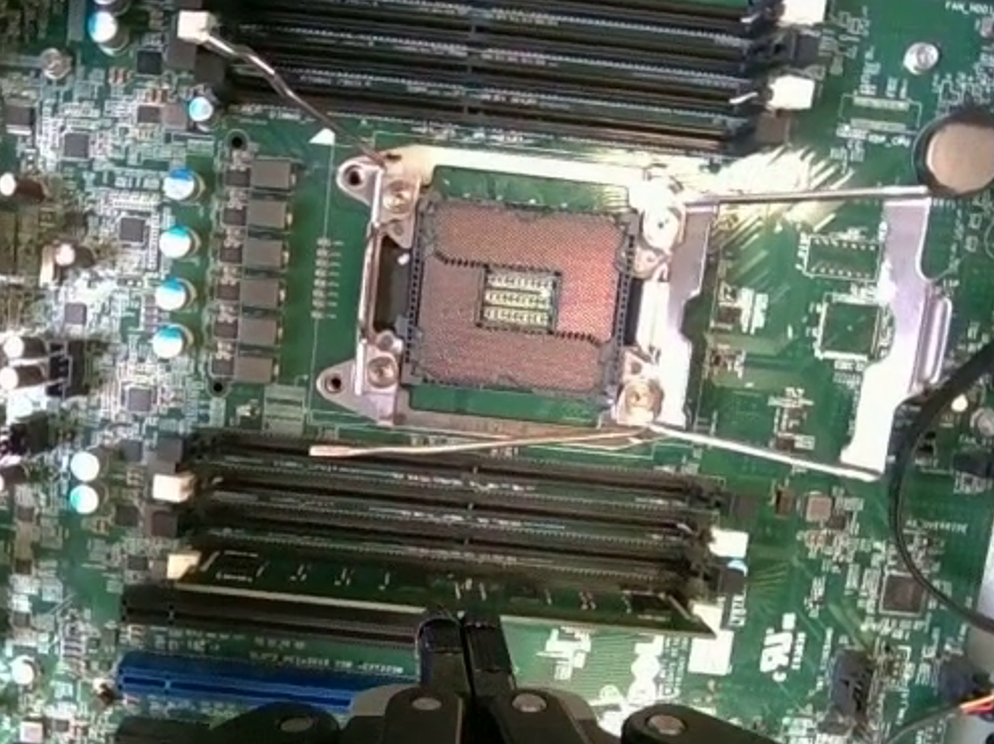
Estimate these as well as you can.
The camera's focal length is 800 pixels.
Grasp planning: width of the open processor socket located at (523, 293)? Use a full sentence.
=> To grasp the open processor socket located at (523, 293), the gripper must open about 8.4 cm.
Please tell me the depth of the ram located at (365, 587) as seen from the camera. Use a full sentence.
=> Along the camera's viewing axis, the ram located at (365, 587) is 20.5 cm out.
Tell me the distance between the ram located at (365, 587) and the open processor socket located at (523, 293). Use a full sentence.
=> The ram located at (365, 587) and the open processor socket located at (523, 293) sit about 8.9 cm from each other.
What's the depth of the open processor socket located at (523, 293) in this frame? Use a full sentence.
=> The estimated depth of the open processor socket located at (523, 293) from the camera is 21.5 cm.
